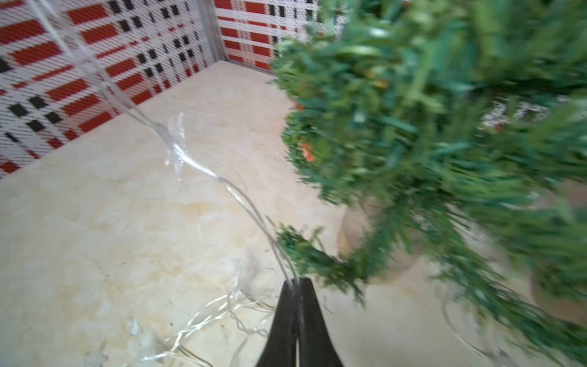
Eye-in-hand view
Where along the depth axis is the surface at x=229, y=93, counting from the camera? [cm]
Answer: roughly 55.2 cm
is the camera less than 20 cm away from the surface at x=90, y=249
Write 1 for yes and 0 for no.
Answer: 0
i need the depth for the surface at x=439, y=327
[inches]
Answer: roughly 9.1 in
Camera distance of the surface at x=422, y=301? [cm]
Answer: roughly 24.9 cm
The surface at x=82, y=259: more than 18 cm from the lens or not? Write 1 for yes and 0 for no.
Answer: 1
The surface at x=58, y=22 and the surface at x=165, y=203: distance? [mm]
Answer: roughly 416 mm
